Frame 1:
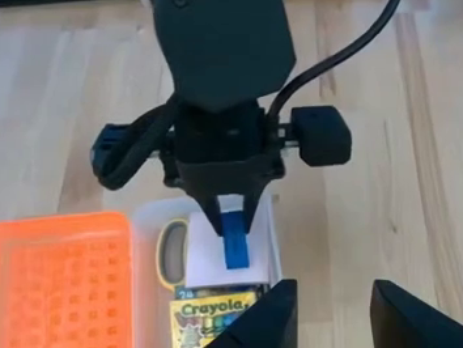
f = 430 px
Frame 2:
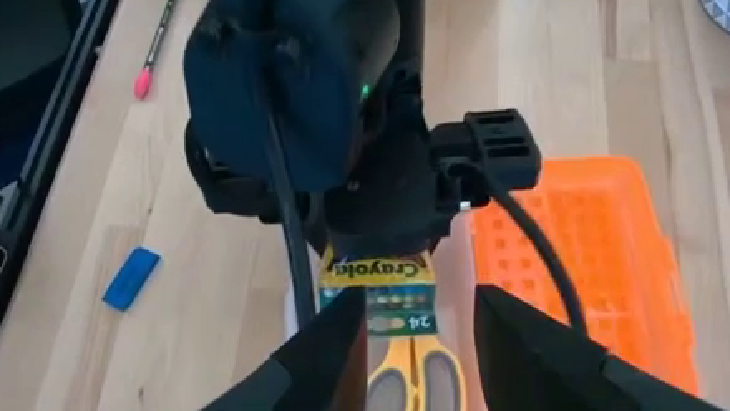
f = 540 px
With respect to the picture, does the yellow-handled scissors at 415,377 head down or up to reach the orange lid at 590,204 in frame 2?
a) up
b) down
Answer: a) up
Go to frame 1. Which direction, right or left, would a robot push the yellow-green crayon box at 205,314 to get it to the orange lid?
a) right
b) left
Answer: b) left
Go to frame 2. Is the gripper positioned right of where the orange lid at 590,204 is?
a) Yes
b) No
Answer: b) No
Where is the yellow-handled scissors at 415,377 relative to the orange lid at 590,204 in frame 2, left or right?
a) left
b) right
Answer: a) left
